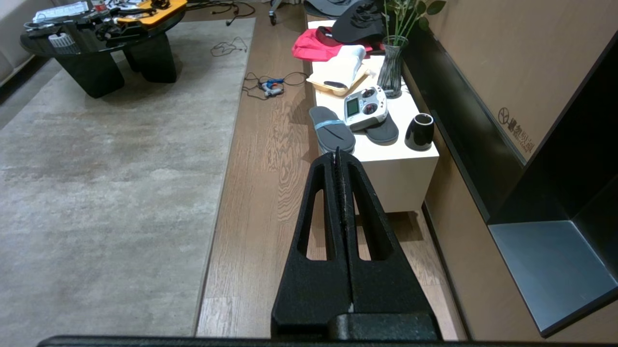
<question>Length of the straight line joining point x=60, y=27 and the floor at x=256, y=193? Use a full sentence.</question>
<answer>As the crow flies, point x=60, y=27 to the floor at x=256, y=193 is 1.54 metres.</answer>
<question>What's the camera's distance to point x=60, y=27? Use a full sentence.</question>
<answer>The range from the camera to point x=60, y=27 is 1.78 metres.</answer>
<question>Compared with point x=37, y=89, is the floor at x=256, y=193 closer to the camera?</question>
<answer>Yes.</answer>
<question>Measure how far point x=509, y=291 and point x=203, y=239 are from each other. Use a full sentence.</question>
<answer>Between point x=509, y=291 and point x=203, y=239, the distance is 1.07 metres.</answer>
<question>what is distance between point x=254, y=94 and point x=45, y=136
Use a full sentence.</question>
<answer>The distance separating point x=254, y=94 and point x=45, y=136 is roughly 1.23 metres.</answer>
<question>How far apart are point x=37, y=89 and point x=134, y=162 in real space, point to point? Use a full sentence.</question>
<answer>A straight line from point x=37, y=89 to point x=134, y=162 would be 1.21 metres long.</answer>
